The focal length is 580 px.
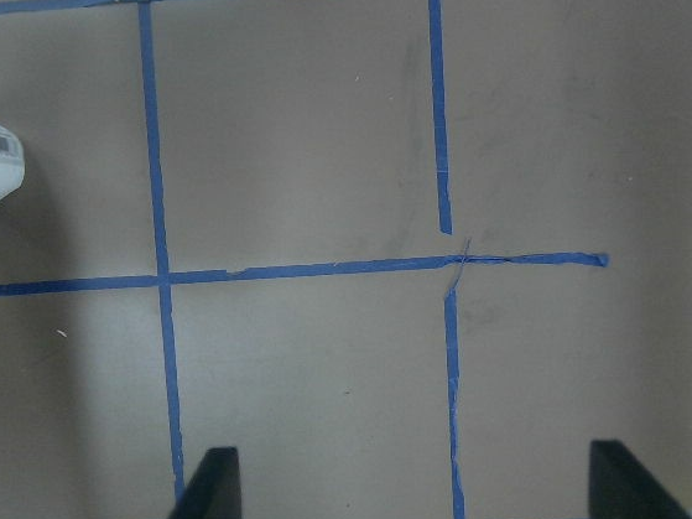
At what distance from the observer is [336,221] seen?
491mm

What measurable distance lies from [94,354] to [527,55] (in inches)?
17.76

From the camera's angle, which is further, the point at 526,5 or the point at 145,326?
the point at 145,326

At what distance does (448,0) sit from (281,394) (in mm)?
363

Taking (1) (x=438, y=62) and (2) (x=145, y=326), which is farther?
(2) (x=145, y=326)

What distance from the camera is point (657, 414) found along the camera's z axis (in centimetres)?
48.9

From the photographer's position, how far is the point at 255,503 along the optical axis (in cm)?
51.5

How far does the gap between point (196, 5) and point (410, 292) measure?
0.302 metres

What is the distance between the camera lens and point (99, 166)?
498 mm

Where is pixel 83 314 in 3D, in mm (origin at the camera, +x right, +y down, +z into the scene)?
(-228, 47, 509)

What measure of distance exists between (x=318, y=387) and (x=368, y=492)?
103mm

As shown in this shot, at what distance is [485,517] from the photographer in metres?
0.505

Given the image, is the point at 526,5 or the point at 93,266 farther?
the point at 93,266

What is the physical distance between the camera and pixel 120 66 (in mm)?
490

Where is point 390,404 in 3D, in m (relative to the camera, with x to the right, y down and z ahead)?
(0.039, 0.126, 0.501)

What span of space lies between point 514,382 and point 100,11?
18.57 inches

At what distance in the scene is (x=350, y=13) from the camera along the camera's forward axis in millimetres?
476

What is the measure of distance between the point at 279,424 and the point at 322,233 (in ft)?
0.562

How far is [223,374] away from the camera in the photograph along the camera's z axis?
50.7cm

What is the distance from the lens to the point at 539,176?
479mm

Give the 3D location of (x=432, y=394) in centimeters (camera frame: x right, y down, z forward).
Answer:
(7.5, 11.7, 49.9)
